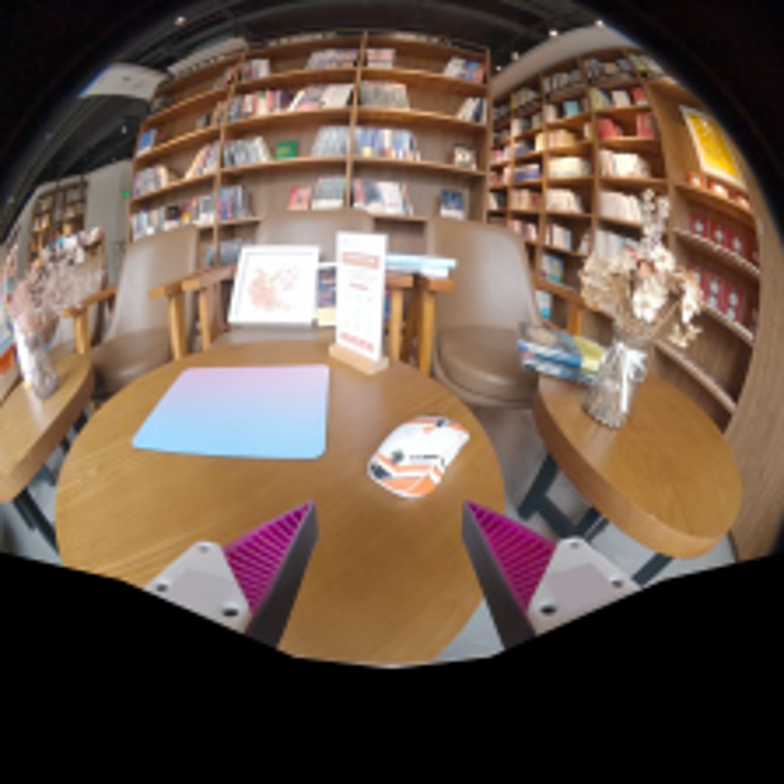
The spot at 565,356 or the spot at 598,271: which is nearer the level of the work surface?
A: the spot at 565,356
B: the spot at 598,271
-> A
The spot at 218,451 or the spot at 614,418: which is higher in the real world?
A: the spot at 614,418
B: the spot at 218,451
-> A
